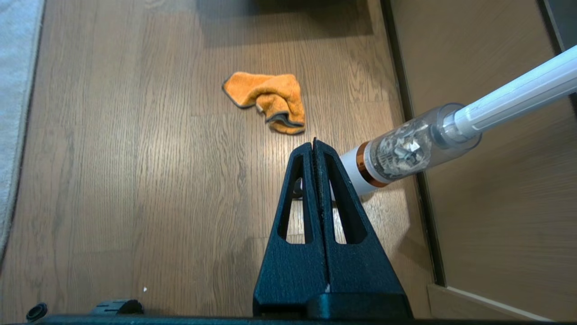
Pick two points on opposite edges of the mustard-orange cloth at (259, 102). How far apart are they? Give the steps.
True size ≈ 16.7 cm
Edge pixels: (233, 101), (302, 104)
Size in the image = √((302 - 233)² + (104 - 101)²) = 69 px
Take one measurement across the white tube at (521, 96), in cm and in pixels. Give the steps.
True size ≈ 3.1 cm
Edge pixels: (513, 80), (529, 111)
Size in the image = √((529 - 513)² + (111 - 80)²) = 35 px
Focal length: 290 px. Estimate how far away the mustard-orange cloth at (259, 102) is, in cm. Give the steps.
Depth = focal length · true size / size in the image = 290 · 16.7 / 69 = 70.2 cm
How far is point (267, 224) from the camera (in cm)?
61.6
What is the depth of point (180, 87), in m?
0.703
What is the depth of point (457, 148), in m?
0.320
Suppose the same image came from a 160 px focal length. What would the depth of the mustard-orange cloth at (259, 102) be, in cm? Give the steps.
Depth = focal length · true size / size in the image = 160 · 16.7 / 69 = 38.7 cm
